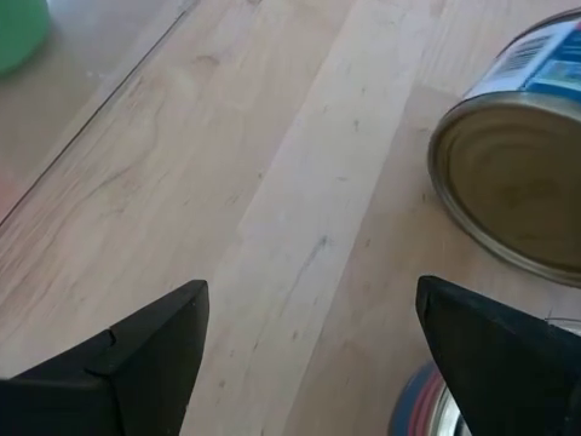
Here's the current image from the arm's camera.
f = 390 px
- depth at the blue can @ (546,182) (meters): 0.13
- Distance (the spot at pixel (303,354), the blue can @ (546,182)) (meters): 0.10
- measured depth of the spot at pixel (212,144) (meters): 0.18
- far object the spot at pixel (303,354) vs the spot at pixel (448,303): spot at pixel (303,354)
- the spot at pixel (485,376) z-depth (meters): 0.08
